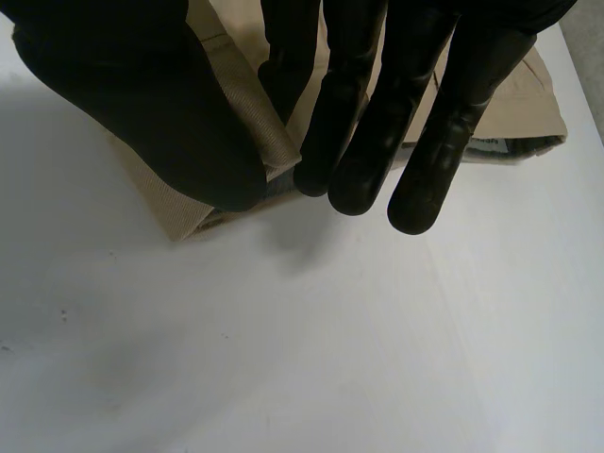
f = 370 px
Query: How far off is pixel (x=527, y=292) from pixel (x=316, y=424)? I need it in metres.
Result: approx. 0.218 m
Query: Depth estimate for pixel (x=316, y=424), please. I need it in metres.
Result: approx. 0.151 m
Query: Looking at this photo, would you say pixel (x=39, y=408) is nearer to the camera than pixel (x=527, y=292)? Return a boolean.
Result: true
